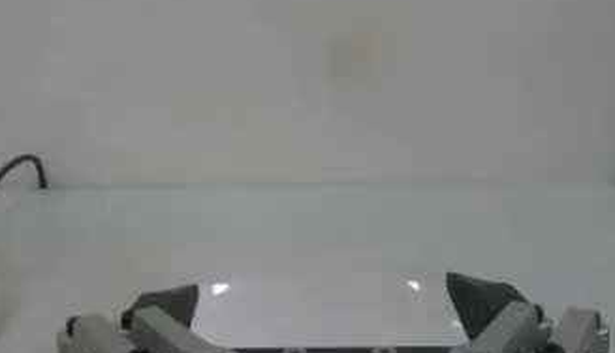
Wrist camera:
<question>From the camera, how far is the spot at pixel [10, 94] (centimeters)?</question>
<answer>66.0 centimeters</answer>
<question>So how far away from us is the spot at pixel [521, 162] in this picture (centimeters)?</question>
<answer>63.4 centimeters</answer>
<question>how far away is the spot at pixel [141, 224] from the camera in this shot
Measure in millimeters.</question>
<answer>614 millimeters</answer>
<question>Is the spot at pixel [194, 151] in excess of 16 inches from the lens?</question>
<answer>yes</answer>
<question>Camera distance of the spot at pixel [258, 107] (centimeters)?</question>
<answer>63.6 centimeters</answer>
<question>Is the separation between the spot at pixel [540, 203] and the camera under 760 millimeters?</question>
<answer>yes</answer>
